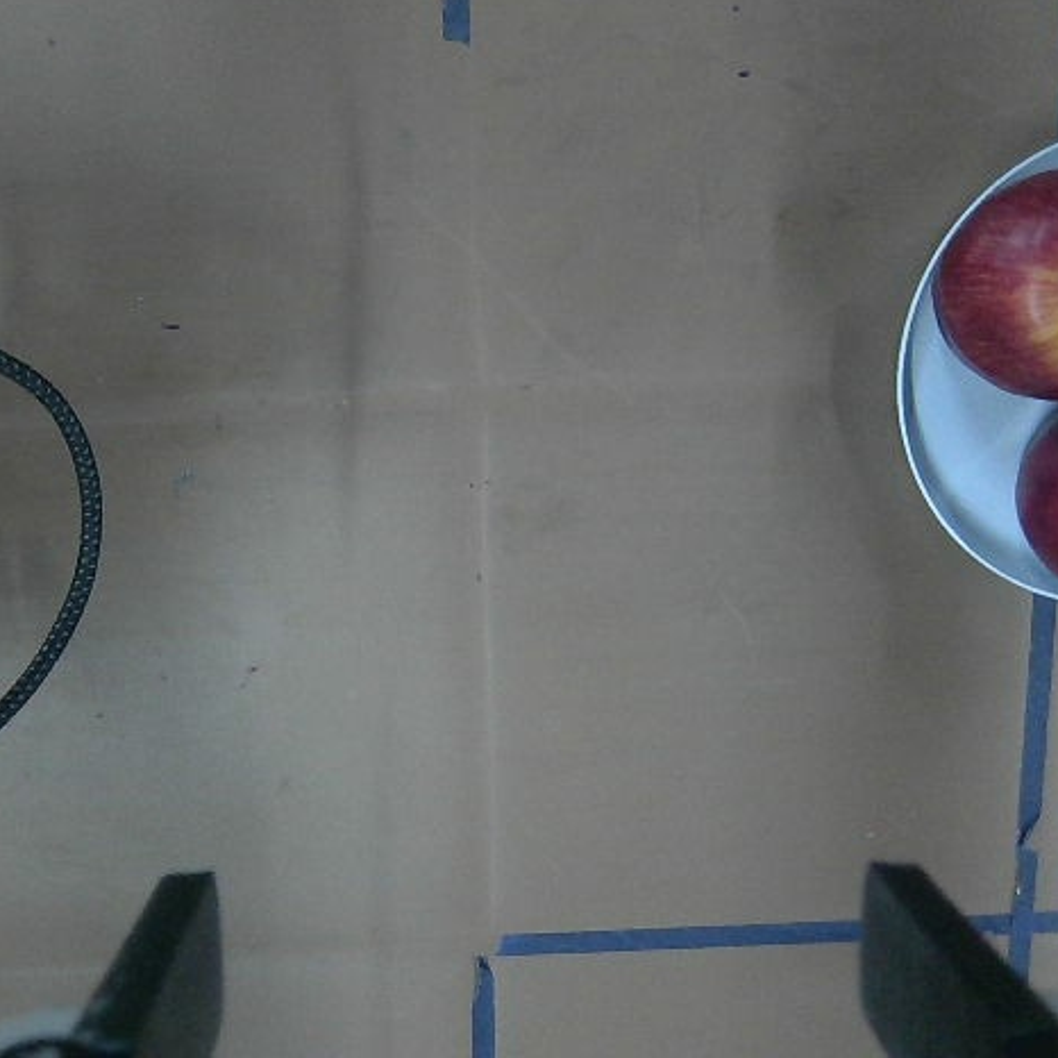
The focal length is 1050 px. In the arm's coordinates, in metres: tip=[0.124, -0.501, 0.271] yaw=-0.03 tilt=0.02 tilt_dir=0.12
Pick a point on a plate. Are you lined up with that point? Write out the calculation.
Plate: at (968, 432)
Where the gripper would land: (477, 590)
Gap right in the picture ≈ 0.195 m
Gap up in the picture ≈ 0.061 m
Picture right, in the arm's axes = (cos(yaw), sin(yaw)) = (cos(-0.03), sin(-0.03)) = (1.000, -0.030)
Picture up, in the arm's axes = (-sin(yaw), cos(yaw)) = (0.030, 1.000)
Move = gap right * picture right + gap up * picture up = 0.195 * (1.000, -0.030) + 0.061 * (0.030, 1.000) = (0.197, 0.055) m
Goal = tip + move = (0.124, -0.501) + (0.197, 0.055) = (0.321, -0.446) m
Length of the move = sqrt(0.197^2 + 0.055^2) = 0.205 m
Lined up (within 0.02 m)? 0.205 >= 0.02, so no
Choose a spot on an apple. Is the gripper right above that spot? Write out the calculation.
Apple: at (1054, 296)
Where the gripper would land: (477, 590)
Gap right in the picture ≈ 0.190 m
Gap up in the picture ≈ 0.107 m
Picture right, in the arm's axes = (cos(yaw), sin(yaw)) = (cos(-0.03), sin(-0.03)) = (1.000, -0.030)
Picture up, in the arm's axes = (-sin(yaw), cos(yaw)) = (0.030, 1.000)
Move = gap right * picture right + gap up * picture up = 0.190 * (1.000, -0.030) + 0.107 * (0.030, 1.000) = (0.193, 0.101) m
Goal = tip + move = (0.124, -0.501) + (0.193, 0.101) = (0.317, -0.400) m
Length of the move = sqrt(0.193^2 + 0.101^2) = 0.218 m
Lined up (within 0.02 m)? 0.218 >= 0.02, so no
